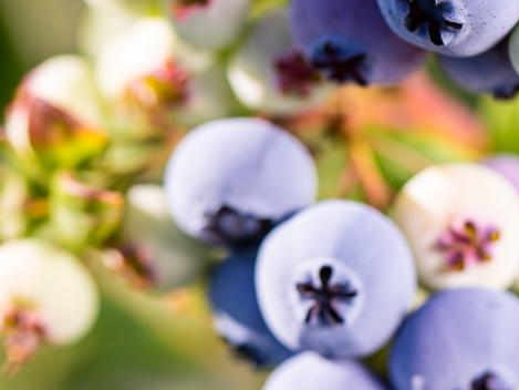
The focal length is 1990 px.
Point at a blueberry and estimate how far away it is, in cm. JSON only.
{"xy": [335, 278], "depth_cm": 18.5}
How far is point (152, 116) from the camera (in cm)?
21.0
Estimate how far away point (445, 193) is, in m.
0.197
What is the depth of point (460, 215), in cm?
19.5
